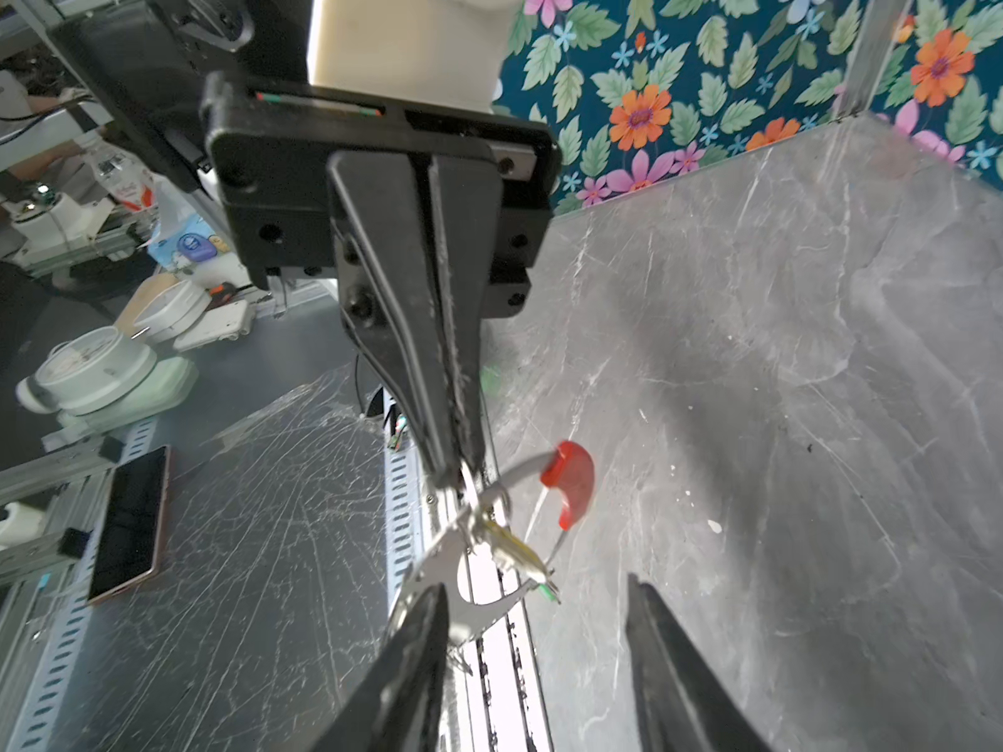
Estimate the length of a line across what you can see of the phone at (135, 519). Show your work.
Actual size ≈ 16.1 cm
Edge pixels: (120, 592), (149, 452)
Size in pixels = √((149 − 120)² + (592 − 452)²) = 143 px
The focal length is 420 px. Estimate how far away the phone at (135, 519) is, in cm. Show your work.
Distance = focal length × actual size ÷ size in pixels = 420 × 16.1 ÷ 143 = 47.3 cm
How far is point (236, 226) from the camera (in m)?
0.12
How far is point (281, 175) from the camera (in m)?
0.11
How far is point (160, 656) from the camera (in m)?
0.42
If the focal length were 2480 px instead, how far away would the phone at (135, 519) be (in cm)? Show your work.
Distance = focal length × actual size ÷ size in pixels = 2480 × 16.1 ÷ 143 = 279.2 cm
